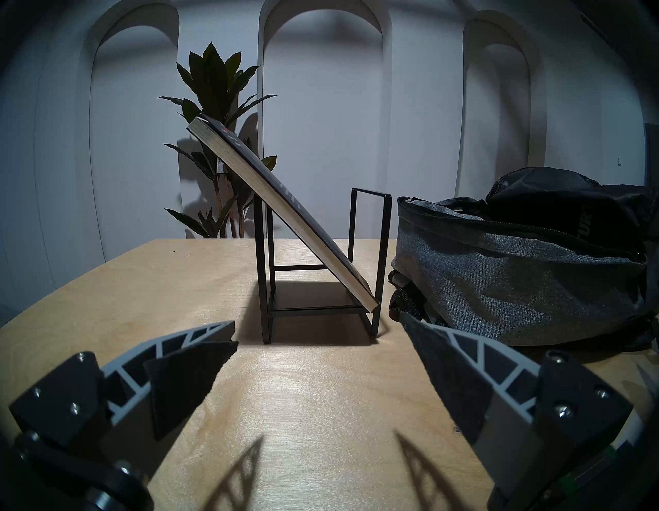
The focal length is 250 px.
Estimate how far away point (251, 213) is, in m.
1.548
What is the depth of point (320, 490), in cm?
11.4
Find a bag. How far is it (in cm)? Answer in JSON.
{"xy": [547, 261], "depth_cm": 17.8}
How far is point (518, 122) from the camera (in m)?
1.707
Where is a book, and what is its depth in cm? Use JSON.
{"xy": [209, 130], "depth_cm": 16.6}
